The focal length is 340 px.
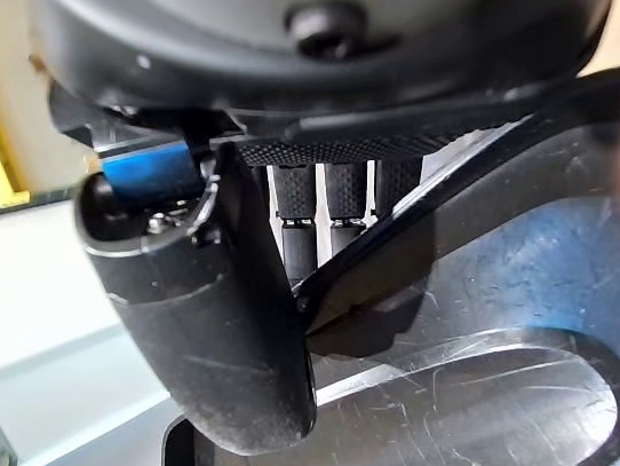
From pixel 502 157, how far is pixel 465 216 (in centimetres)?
1.6

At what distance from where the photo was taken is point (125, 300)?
55mm

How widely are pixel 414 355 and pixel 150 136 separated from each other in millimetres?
77

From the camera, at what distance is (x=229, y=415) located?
0.224 ft

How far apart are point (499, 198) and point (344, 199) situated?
0.055 m

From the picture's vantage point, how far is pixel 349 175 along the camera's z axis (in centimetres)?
11.9

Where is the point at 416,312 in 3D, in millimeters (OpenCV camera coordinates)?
(26, 20, 85)

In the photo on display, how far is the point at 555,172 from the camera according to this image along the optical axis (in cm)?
8.8

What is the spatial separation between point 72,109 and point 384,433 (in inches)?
4.14

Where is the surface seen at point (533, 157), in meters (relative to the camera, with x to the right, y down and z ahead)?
(0.054, -0.018, 0.086)

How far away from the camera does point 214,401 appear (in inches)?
2.60

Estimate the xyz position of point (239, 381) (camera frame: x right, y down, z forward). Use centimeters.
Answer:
(-1.4, 2.9, 6.5)

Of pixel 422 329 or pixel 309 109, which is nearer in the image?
pixel 309 109

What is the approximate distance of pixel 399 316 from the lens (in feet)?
0.278

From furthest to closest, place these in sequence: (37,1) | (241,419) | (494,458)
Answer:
(494,458) → (241,419) → (37,1)

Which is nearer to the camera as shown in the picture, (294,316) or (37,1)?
(37,1)

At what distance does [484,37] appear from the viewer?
4.8 centimetres

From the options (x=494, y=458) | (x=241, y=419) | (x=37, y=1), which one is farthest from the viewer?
(x=494, y=458)

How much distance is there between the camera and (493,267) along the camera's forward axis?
0.294ft

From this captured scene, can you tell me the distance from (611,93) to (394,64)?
0.208 feet

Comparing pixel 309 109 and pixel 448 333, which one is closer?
pixel 309 109

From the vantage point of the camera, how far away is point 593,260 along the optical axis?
9.3 centimetres
